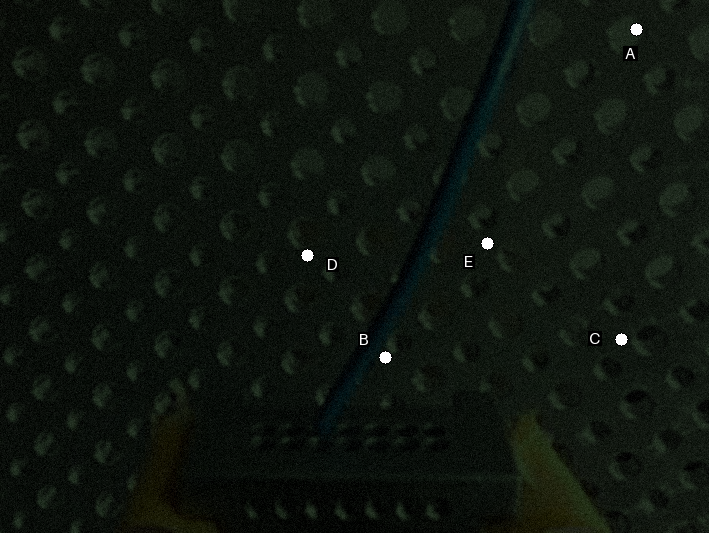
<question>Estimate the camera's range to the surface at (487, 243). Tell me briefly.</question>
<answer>I'd estimate 26.2 cm.</answer>
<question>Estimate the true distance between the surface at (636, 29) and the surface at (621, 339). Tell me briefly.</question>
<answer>8.4 cm</answer>
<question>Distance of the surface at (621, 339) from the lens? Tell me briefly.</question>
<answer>Estimated at 26.5 cm.</answer>
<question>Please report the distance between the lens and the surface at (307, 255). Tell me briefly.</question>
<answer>About 26.9 cm.</answer>
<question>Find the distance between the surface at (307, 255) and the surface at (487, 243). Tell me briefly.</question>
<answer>Approximately 5.1 cm.</answer>
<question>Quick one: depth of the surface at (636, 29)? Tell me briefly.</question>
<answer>I'd say 24.1 cm.</answer>
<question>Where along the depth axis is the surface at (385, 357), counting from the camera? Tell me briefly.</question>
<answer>It's 27.6 cm away.</answer>
